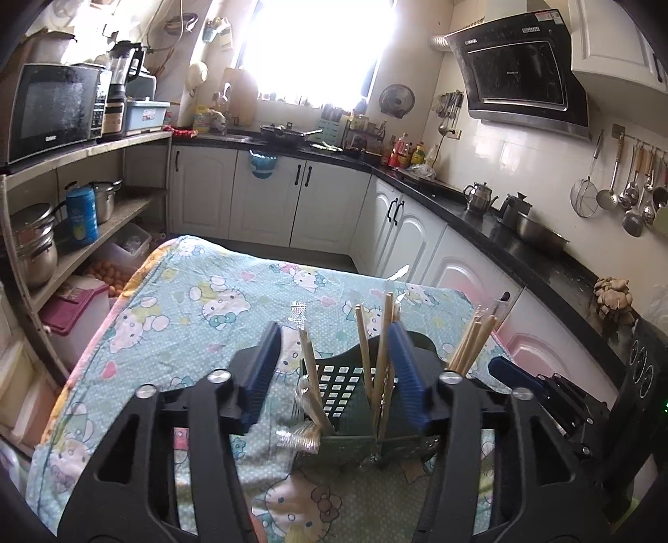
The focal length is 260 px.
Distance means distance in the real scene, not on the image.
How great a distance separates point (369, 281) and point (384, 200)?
0.86 meters

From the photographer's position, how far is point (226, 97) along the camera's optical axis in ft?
4.31

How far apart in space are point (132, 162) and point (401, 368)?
180.5 cm

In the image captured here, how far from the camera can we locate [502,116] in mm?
1027

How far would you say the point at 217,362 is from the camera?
0.31 m

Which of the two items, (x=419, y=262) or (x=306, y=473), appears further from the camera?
(x=419, y=262)

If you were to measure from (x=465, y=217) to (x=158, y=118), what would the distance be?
1.56 meters

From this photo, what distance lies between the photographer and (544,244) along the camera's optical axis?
0.72 meters

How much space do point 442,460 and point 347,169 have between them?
157.9cm

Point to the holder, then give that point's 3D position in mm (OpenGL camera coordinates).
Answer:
[347, 389], at (14, -126, -243)

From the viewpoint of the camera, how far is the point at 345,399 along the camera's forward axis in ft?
0.83

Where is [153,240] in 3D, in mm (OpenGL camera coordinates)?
(-944, 135, -1112)

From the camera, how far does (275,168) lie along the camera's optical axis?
55.20 inches

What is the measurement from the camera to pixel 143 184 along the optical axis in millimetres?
1239

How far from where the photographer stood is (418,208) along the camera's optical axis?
3.383 feet

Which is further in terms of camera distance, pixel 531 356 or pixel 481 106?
pixel 481 106

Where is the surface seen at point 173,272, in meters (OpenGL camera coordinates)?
(-0.309, -0.011, -0.429)

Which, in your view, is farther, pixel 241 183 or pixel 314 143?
pixel 314 143

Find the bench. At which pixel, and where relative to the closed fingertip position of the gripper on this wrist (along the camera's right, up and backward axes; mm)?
[188,318], offset (-232, -48, -230)
